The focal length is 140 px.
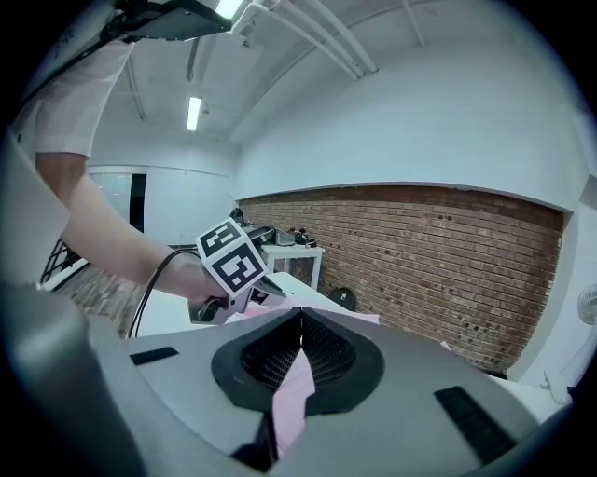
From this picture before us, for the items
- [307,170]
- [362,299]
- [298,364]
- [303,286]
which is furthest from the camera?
[307,170]

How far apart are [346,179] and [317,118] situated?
0.99m

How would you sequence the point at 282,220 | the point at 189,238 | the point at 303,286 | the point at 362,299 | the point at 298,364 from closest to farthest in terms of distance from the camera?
the point at 298,364
the point at 303,286
the point at 362,299
the point at 282,220
the point at 189,238

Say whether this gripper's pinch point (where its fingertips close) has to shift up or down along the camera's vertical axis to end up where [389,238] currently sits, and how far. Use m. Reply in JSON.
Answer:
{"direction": "up", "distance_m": 0.086}

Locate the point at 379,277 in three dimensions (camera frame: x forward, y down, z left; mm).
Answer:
(1166, 320, -703)

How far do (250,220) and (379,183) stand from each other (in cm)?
280.8

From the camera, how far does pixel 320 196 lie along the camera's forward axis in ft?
5.39

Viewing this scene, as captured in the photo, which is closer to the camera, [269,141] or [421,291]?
[421,291]

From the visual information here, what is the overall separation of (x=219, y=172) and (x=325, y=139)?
333.4cm

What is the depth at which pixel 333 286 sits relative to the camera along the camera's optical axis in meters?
1.53

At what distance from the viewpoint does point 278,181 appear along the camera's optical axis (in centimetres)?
208.4

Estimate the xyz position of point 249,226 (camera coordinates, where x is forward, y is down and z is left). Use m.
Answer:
(2.713, -0.300, 1.036)

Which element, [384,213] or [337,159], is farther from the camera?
[337,159]

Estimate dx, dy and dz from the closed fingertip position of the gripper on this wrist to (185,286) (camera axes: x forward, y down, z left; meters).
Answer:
(0.040, 0.004, 0.142)

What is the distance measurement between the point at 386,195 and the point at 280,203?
162.0cm

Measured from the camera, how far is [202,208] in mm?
3348

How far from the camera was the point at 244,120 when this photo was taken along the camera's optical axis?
240.4cm

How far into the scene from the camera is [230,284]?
6.54 inches

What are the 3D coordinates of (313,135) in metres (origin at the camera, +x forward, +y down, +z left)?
(1.499, -1.315, -0.154)

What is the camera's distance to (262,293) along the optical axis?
22.4cm

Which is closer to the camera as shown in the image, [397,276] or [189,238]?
[397,276]

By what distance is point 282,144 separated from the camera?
1990mm

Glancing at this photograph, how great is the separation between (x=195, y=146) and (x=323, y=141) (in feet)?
11.91

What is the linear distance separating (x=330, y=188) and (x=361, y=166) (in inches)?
17.95

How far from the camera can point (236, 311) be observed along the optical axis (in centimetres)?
19.3

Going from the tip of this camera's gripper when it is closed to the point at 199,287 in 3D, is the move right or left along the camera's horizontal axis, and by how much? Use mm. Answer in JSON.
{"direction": "left", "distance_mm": 128}

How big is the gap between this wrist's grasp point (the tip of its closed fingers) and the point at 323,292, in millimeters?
1656
